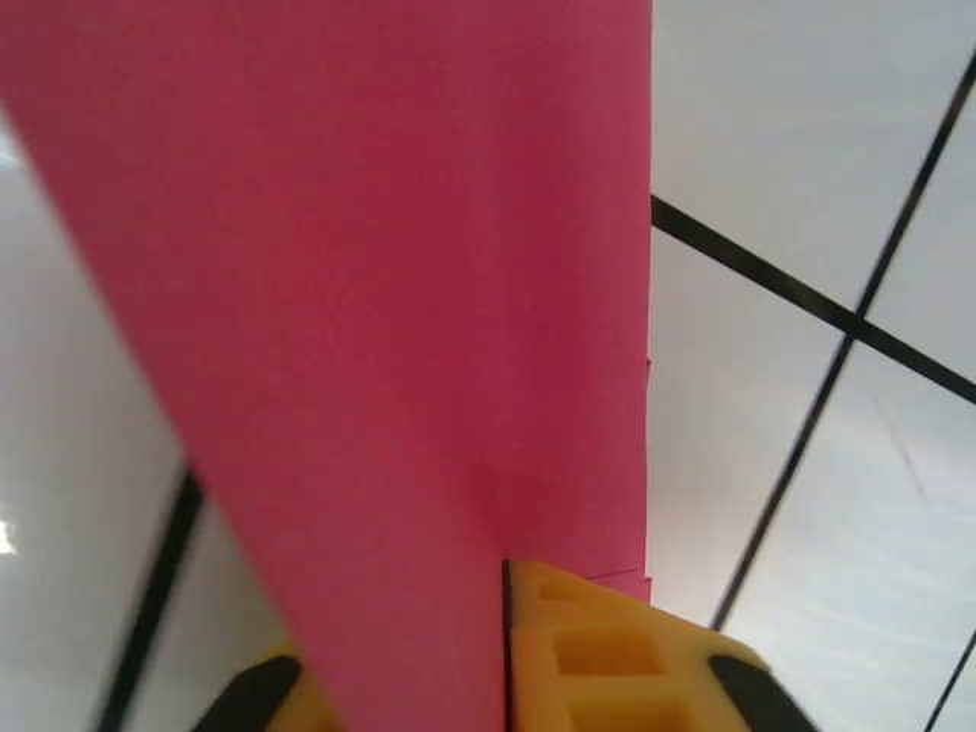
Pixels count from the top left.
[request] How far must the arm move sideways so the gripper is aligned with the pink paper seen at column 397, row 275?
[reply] 1.4 centimeters to the left.
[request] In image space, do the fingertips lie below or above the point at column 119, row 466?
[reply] Below.
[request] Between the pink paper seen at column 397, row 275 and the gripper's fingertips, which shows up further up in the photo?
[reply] The pink paper seen at column 397, row 275.
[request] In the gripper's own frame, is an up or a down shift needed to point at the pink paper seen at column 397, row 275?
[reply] Up.
